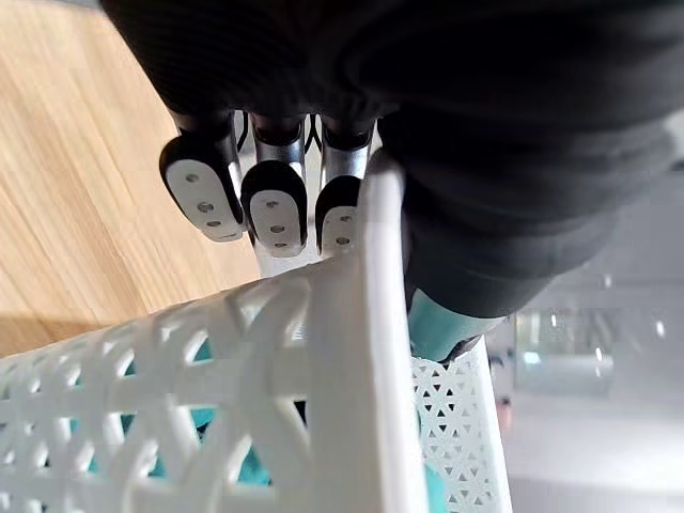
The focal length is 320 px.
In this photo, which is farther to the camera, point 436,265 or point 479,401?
point 479,401

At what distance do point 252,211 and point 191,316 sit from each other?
4.4 centimetres

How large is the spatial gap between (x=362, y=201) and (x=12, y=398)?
144 mm

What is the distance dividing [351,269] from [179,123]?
0.221 feet

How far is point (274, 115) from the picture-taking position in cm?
7.8

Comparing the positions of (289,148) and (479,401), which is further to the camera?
(479,401)

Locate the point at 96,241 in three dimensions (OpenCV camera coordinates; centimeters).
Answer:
(-19.2, -1.9, 24.4)

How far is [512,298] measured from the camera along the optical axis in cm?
8.2

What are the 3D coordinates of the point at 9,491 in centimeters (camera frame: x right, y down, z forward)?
(-10.8, 7.1, 9.8)

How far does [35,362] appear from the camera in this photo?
0.380 ft

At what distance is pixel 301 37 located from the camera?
5.4cm

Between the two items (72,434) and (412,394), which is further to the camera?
(72,434)

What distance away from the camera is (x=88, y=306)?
23.8 centimetres

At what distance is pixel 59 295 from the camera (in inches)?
8.65

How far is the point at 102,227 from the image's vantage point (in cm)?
24.8

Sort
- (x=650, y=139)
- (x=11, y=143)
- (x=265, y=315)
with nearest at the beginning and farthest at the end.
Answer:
(x=650, y=139) → (x=265, y=315) → (x=11, y=143)

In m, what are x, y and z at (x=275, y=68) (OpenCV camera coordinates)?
(-0.014, -0.038, 0.062)

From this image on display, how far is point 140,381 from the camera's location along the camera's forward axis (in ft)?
0.28

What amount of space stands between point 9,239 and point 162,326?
0.628ft

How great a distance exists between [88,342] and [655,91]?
150 mm

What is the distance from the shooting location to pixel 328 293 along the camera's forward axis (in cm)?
6.4

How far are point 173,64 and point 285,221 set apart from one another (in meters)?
0.06

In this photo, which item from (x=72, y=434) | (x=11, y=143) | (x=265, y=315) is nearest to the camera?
(x=265, y=315)
